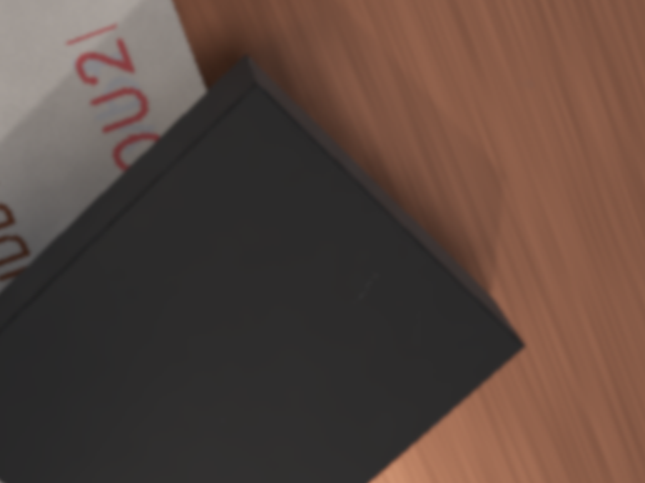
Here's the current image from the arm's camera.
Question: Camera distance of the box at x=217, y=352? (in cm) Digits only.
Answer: 25

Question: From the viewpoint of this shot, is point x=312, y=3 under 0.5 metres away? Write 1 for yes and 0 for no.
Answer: 1

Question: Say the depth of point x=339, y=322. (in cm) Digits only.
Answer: 25

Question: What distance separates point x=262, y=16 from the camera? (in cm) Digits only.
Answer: 25

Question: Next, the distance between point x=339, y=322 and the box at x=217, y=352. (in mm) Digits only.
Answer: 28

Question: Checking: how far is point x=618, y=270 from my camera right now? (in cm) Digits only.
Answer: 29

